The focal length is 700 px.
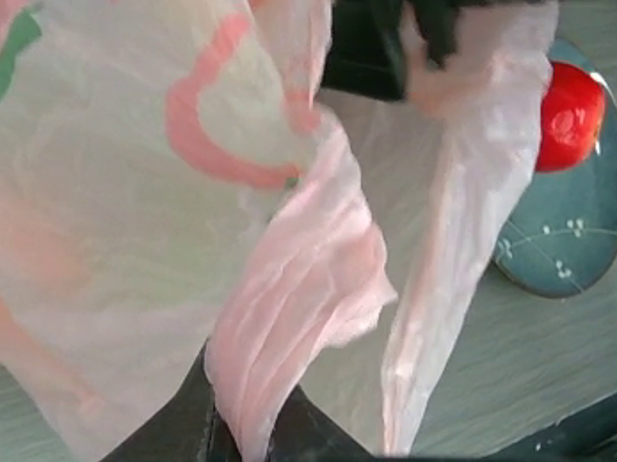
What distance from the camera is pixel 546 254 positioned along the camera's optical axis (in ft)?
1.852

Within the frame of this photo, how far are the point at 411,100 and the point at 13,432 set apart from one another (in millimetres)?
256

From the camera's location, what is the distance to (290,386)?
4.26 inches

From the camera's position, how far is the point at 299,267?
0.394 feet

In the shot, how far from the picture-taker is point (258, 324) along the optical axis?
11.6 cm

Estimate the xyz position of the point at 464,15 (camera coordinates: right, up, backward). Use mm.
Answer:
(71, 98, -329)

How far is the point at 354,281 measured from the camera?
4.80 inches

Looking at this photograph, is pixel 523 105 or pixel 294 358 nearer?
pixel 294 358

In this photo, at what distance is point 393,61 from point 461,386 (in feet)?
0.929

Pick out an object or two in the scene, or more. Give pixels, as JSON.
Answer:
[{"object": "pink film", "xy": [292, 318]}]

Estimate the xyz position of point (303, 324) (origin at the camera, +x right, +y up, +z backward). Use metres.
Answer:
(-0.001, -0.016, -0.116)

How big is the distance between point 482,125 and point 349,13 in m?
0.075

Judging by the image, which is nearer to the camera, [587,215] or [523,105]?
[523,105]

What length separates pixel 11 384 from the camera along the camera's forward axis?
34.3 centimetres

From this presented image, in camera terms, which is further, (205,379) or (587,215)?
(587,215)

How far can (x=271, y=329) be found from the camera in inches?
4.54

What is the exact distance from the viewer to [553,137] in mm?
494

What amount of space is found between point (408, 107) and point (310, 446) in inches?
10.25
